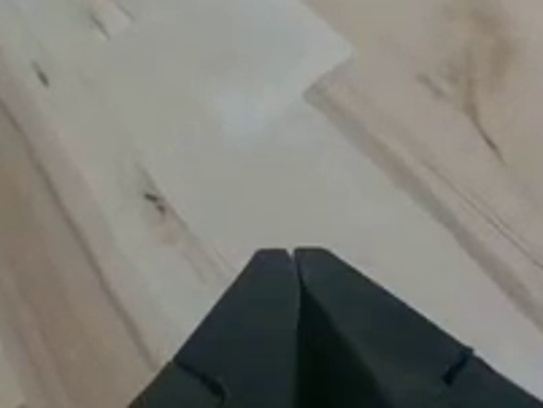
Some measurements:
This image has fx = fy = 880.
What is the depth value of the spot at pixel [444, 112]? 23.8 centimeters
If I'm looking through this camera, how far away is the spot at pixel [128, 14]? 30.0 centimeters
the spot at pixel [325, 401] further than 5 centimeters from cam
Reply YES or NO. YES
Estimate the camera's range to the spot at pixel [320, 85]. 25.7 centimeters
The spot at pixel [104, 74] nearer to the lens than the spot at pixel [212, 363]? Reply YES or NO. NO
